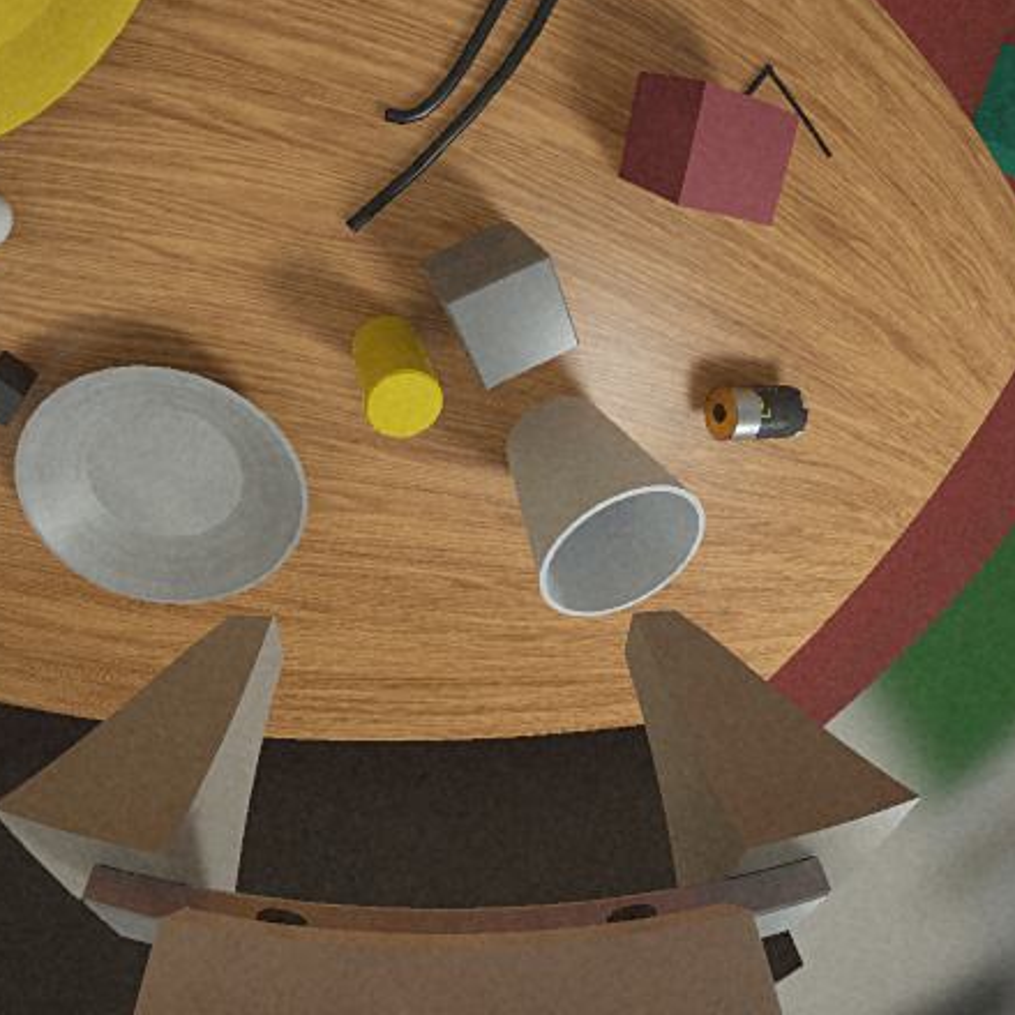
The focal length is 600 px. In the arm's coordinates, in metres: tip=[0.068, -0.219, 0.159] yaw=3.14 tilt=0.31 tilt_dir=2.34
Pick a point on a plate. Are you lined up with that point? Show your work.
Plate: pixel (160, 485)
Going straight down, the gripper lands at: (353, 267)
Offset right in the picture: about -0.113 m
Offset up in the picture: about -0.097 m
Picture right, in the arm's axes = (cos(yaw), sin(yaw)) = (cos(3.14), sin(3.14)) = (-1.000, 0.002)
Picture up, in the arm's axes = (-sin(yaw), cos(yaw)) = (-0.002, -1.000)
Move = offset right * picture right + offset up * picture up = -0.113 * (-1.000, 0.002) + (-0.097) * (-0.002, -1.000) = (0.113, 0.097) m
Goal = tip + move = (0.068, -0.219) + (0.113, 0.097) = (0.181, -0.122) m
Distance to move = sqrt(0.113^2 + 0.097^2) = 0.149 m
Lined up (within 0.02 m)? 0.149 >= 0.02, so no
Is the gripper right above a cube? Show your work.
Cube: pixel (3, 388)
Going straight down, the gripper lands at: (353, 267)
Offset right in the picture: about -0.165 m
Offset up in the picture: about -0.017 m
Picture right, in the arm's axes = (cos(yaw), sin(yaw)) = (cos(3.14), sin(3.14)) = (-1.000, 0.002)
Picture up, in the arm's axes = (-sin(yaw), cos(yaw)) = (-0.002, -1.000)
Move = offset right * picture right + offset up * picture up = -0.165 * (-1.000, 0.002) + (-0.017) * (-0.002, -1.000) = (0.165, 0.017) m
Goal = tip + move = (0.068, -0.219) + (0.165, 0.017) = (0.233, -0.202) m
Distance to move = sqrt(0.165^2 + 0.017^2) = 0.166 m
Lined up (within 0.02 m)? 0.166 >= 0.02, so no
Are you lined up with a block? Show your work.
Block: pixel (501, 301)
Going straight down, the gripper lands at: (353, 267)
Offset right in the picture: about 0.051 m
Offset up in the picture: about -0.001 m
Picture right, in the arm's axes = (cos(yaw), sin(yaw)) = (cos(3.14), sin(3.14)) = (-1.000, 0.002)
Picture up, in the arm's axes = (-sin(yaw), cos(yaw)) = (-0.002, -1.000)
Move = offset right * picture right + offset up * picture up = 0.051 * (-1.000, 0.002) + (-0.001) * (-0.002, -1.000) = (-0.051, 0.001) m
Goal = tip + move = (0.068, -0.219) + (-0.051, 0.001) = (0.017, -0.218) m
Distance to move = sqrt((-0.051)^2 + 0.001^2) = 0.051 m
Lined up (within 0.02 m)? 0.051 >= 0.02, so no
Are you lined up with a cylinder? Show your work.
Cylinder: pixel (395, 377)
Going straight down, the gripper lands at: (353, 267)
Offset right in the picture: about 0.009 m
Offset up in the picture: about -0.026 m
Picture right, in the arm's axes = (cos(yaw), sin(yaw)) = (cos(3.14), sin(3.14)) = (-1.000, 0.002)
Picture up, in the arm's axes = (-sin(yaw), cos(yaw)) = (-0.002, -1.000)
Move = offset right * picture right + offset up * picture up = 0.009 * (-1.000, 0.002) + (-0.026) * (-0.002, -1.000) = (-0.009, 0.026) m
Goal = tip + move = (0.068, -0.219) + (-0.009, 0.026) = (0.059, -0.193) m
Distance to move = sqrt((-0.009)^2 + 0.026^2) = 0.028 m
Lined up (within 0.02 m)? 0.028 >= 0.02, so no
